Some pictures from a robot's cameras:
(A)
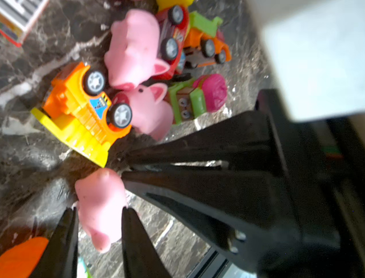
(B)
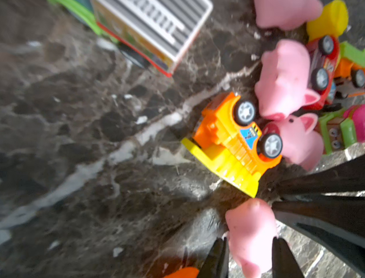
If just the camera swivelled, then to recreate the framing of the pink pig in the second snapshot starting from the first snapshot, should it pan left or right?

left

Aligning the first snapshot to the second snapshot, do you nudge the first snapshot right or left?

right

